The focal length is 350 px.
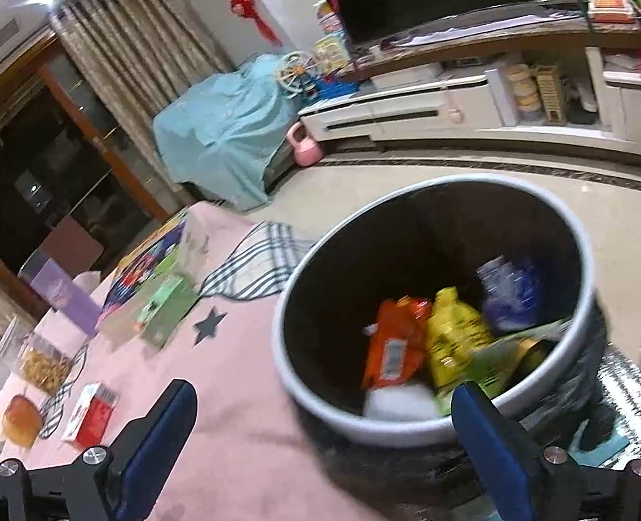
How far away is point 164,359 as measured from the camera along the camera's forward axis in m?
0.34

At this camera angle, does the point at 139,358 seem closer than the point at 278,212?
Yes

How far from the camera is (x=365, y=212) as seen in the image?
0.914 ft

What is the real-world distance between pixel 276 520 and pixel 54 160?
12.523 feet

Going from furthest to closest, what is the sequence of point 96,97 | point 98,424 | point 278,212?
point 96,97 → point 278,212 → point 98,424

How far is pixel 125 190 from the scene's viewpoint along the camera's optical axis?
129.61 inches

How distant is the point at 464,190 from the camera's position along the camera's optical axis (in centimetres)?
24.7

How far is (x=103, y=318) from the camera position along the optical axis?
42.6 cm

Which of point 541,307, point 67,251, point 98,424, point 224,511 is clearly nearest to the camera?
point 224,511

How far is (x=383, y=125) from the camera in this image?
146.1 centimetres

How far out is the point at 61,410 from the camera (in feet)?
1.29

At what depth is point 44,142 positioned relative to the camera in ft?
8.17

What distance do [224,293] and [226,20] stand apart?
257.6cm

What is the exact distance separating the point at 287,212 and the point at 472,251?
4.857ft

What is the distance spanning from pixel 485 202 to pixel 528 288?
0.07 m

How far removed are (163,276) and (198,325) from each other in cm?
10.3

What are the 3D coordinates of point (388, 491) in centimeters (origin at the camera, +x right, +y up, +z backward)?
(3.2, -10.6, -13.3)

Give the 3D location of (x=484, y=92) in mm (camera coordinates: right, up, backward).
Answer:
(547, 575, -979)

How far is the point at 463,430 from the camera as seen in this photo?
0.09 metres

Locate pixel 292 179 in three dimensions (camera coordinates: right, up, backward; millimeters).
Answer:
(-160, 476, -1986)

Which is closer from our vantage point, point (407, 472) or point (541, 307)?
point (407, 472)

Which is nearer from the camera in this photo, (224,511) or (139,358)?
(224,511)

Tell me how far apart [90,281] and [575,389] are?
2413 mm
